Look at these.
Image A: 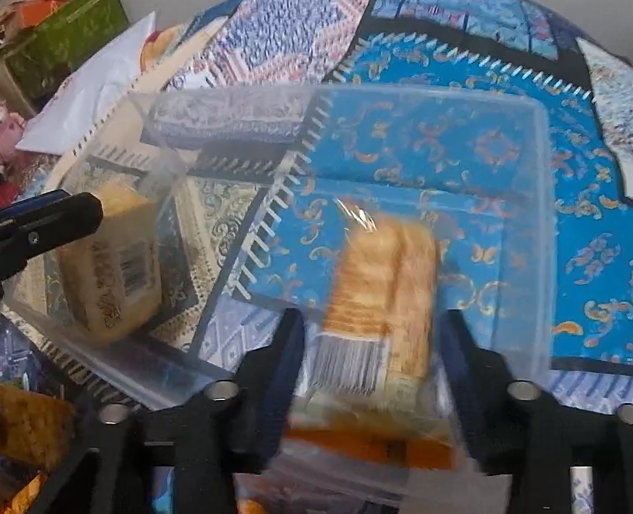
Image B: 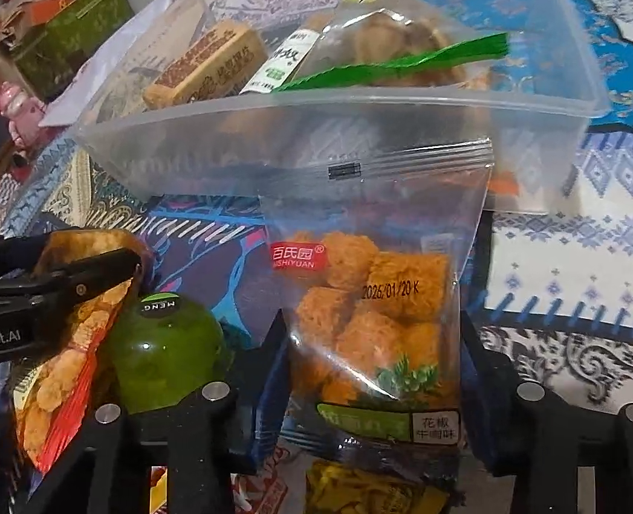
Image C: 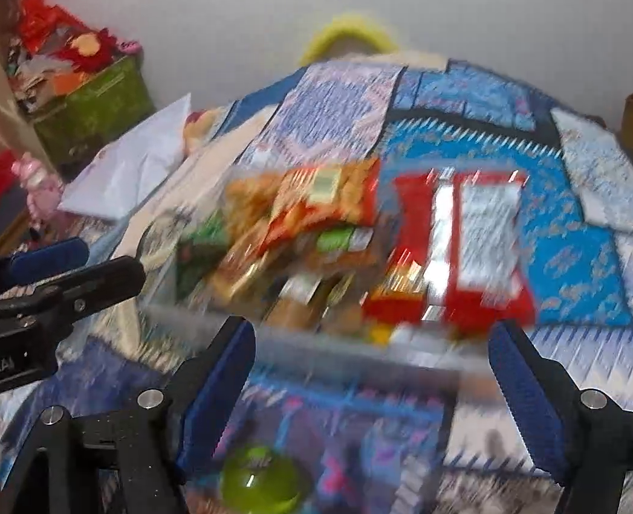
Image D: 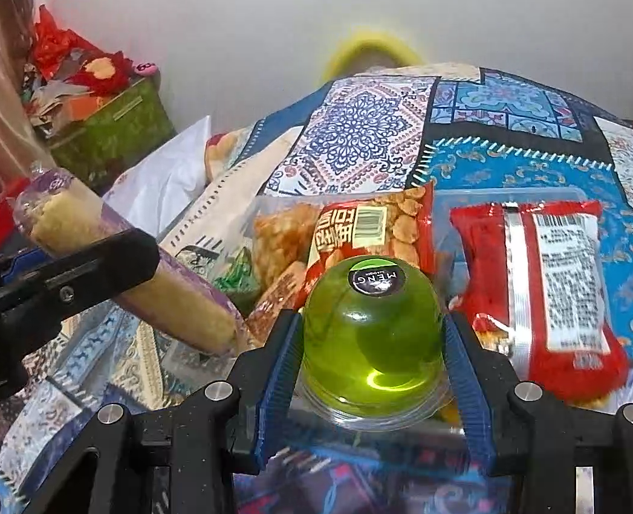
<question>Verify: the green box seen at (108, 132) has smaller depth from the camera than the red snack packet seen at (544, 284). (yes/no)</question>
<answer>No.</answer>
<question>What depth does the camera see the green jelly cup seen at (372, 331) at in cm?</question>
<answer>About 10.2 cm.</answer>
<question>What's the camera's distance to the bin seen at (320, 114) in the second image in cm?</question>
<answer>About 11.9 cm.</answer>
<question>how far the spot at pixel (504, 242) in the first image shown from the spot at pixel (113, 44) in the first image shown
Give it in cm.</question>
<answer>About 94.4 cm.</answer>
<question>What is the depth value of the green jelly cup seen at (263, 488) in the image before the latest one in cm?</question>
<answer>About 18.0 cm.</answer>
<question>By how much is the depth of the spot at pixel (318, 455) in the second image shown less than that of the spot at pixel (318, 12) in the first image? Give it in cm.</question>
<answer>20.7 cm.</answer>
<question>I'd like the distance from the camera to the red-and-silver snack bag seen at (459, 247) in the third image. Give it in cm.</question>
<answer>About 18.4 cm.</answer>
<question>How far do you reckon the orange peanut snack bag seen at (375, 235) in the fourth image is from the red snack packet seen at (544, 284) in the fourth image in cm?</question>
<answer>About 9.2 cm.</answer>
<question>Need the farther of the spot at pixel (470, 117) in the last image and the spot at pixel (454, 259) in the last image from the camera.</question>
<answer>The spot at pixel (470, 117) in the last image.</answer>
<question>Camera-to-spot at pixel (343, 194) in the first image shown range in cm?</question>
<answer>About 22.3 cm.</answer>
